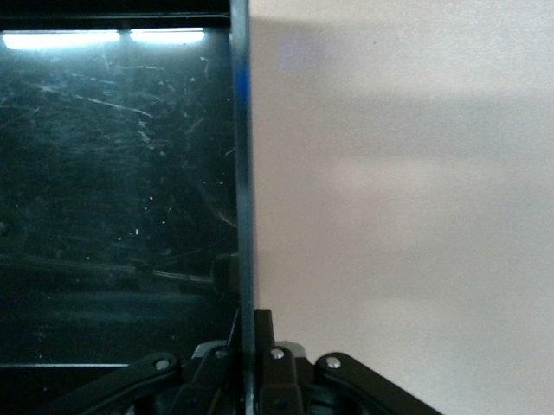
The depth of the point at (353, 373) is 106 millimetres.
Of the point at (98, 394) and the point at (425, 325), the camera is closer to the point at (98, 394).
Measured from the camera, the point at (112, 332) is 208 millimetres away.
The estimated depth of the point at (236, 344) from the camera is 125 millimetres.
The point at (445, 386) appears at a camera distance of 241 millimetres.
